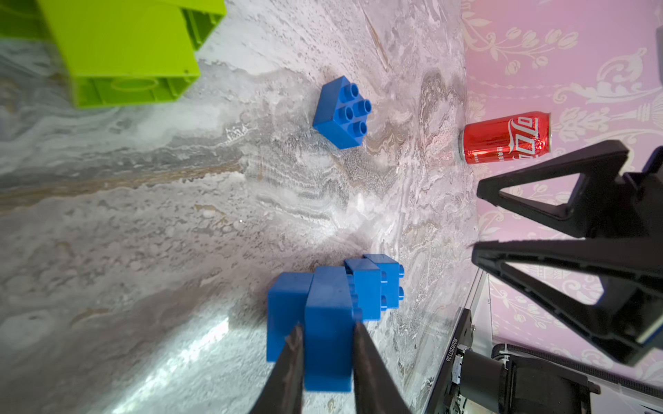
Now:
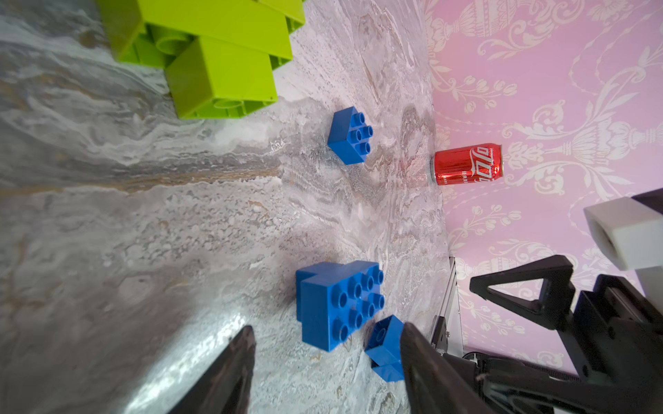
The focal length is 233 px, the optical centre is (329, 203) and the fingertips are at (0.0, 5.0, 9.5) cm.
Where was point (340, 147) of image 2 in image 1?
[328, 128]
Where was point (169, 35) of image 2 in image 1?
out of view
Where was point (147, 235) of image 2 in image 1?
[38, 261]
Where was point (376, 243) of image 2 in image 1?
[382, 237]
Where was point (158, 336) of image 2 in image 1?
[66, 379]
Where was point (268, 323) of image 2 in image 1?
[231, 344]
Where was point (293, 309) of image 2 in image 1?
[265, 325]
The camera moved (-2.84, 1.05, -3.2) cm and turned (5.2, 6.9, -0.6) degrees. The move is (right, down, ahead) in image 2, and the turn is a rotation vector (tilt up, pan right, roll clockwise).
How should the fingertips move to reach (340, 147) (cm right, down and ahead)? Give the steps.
Same point in image 1: (328, 128)
Lens distortion: small
With the camera's turn undone = (328, 128) rotated by (-5.2, -6.9, 0.6) degrees = (301, 150)
Parallax in x = 301 − 340 = -39 px
Pixels from centre = 301 − 329 = -28 px
Depth = (focal length × move right − pixels from centre × move ahead) ÷ parallax = (233 × (-2.84) − (-28) × (-3.2)) ÷ (-39) = (-661.72 − 89.6) ÷ (-39) = -751.32 ÷ (-39) = 19.3 cm
Right of the camera ≈ 1.0 cm
Down from the camera ≈ -4.4 cm
Offset = (right, down, depth) − fingertips = (1.0, -4.4, 19.3) − (0.0, 5.0, 9.5) = (1.0, -9.4, 9.8) cm
Is that point where the fingertips would close? no
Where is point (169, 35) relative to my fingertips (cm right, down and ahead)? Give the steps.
Same point in image 1: out of view, so can't triangulate
Depth by eye ≈ 8.1 cm
Right of the camera ≈ -5.6 cm
Down from the camera ≈ -5.5 cm
Offset = (right, down, depth) − fingertips = (-5.6, -5.5, 8.1) − (0.0, 5.0, 9.5) = (-5.6, -10.5, -1.4) cm
Is that point where the fingertips would close? no
